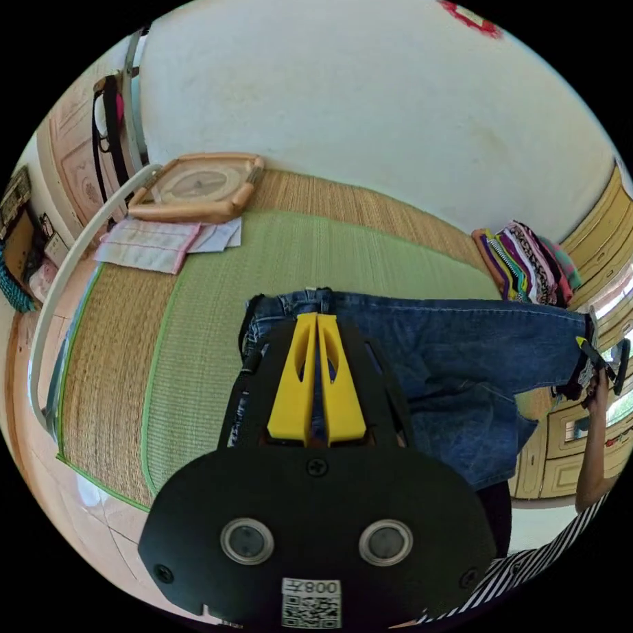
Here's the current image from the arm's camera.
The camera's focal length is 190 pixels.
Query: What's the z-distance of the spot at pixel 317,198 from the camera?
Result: around 70.0 centimetres
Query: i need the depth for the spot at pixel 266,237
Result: around 55.4 centimetres
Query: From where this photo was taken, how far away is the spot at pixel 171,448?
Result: around 26.9 centimetres
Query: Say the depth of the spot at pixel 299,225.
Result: around 60.6 centimetres
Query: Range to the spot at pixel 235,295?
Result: around 45.4 centimetres
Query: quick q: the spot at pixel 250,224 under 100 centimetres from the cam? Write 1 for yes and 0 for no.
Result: 1
